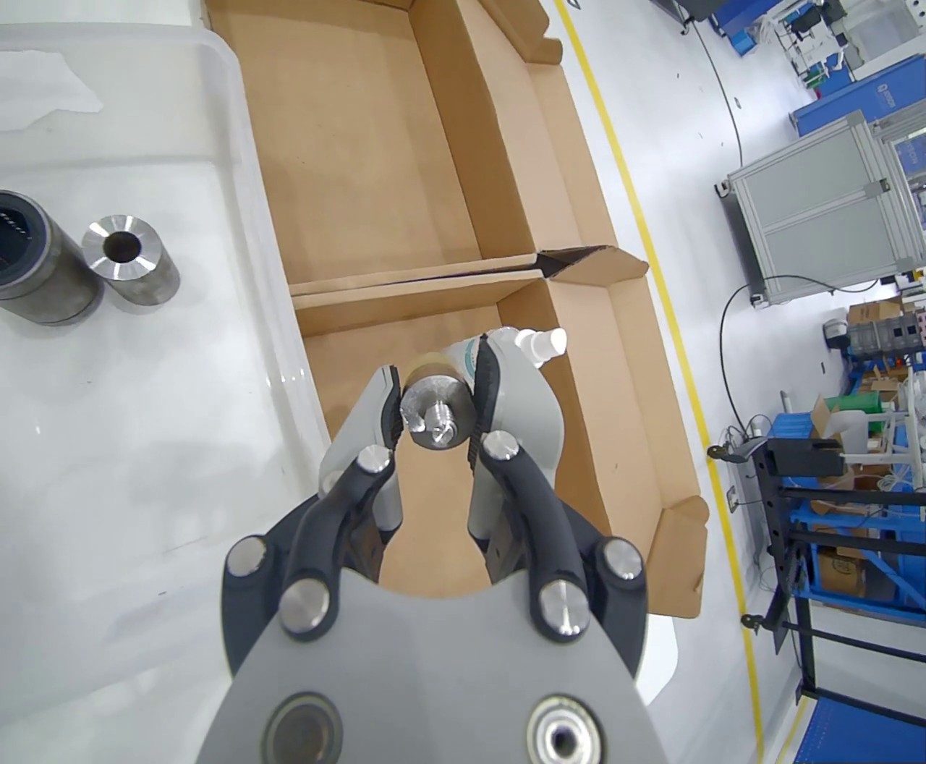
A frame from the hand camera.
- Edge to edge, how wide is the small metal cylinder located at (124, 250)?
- 3.8cm
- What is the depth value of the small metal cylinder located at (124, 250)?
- 18.8cm
